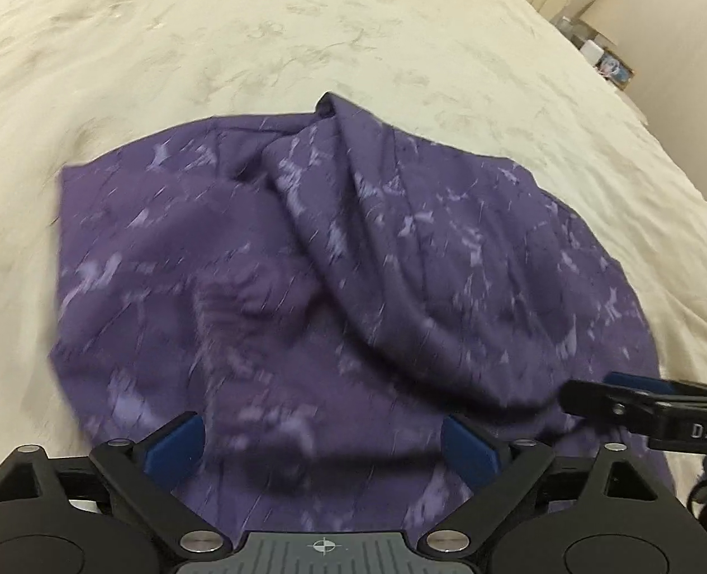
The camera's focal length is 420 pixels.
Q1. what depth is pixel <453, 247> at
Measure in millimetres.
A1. 240

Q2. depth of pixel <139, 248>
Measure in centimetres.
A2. 17.1

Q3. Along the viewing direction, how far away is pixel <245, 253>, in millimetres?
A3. 202

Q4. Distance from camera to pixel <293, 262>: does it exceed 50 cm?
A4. no

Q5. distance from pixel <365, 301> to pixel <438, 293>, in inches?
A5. 1.5

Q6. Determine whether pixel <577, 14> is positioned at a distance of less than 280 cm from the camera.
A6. yes

